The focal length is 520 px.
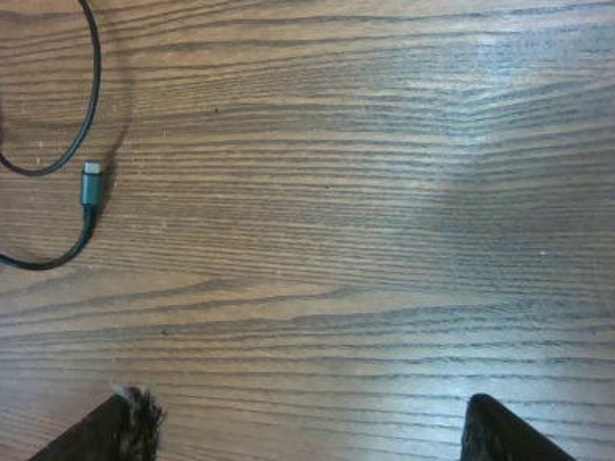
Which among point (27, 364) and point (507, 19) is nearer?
point (507, 19)

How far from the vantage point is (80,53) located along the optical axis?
28.7 cm

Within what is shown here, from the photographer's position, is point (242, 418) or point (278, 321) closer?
point (278, 321)

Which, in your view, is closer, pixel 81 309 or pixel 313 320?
pixel 313 320

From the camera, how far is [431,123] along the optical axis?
0.727 feet

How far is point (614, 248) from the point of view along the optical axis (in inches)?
8.06

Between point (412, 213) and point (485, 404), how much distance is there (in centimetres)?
15.4

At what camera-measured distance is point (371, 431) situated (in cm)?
27.3

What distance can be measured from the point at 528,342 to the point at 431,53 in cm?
13.3

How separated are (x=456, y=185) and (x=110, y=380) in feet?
0.855

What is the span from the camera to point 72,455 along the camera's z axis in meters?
0.068

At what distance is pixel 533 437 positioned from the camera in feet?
0.245

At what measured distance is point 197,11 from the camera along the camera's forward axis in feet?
0.829

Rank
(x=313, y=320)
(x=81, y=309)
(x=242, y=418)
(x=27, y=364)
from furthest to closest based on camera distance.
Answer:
(x=27, y=364), (x=81, y=309), (x=242, y=418), (x=313, y=320)

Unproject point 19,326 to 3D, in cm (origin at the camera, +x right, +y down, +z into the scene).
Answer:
(-20.5, 6.8, 36.9)

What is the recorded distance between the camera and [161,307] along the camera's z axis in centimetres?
31.1

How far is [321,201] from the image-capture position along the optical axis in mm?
251

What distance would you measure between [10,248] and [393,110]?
0.916 feet

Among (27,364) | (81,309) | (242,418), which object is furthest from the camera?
(27,364)

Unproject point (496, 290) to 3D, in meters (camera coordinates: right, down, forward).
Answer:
(0.084, 0.026, 0.228)

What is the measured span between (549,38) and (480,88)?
30 mm

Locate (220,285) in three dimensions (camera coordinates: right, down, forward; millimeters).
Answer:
(-48, 30, 289)

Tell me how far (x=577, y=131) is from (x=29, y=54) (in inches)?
11.61
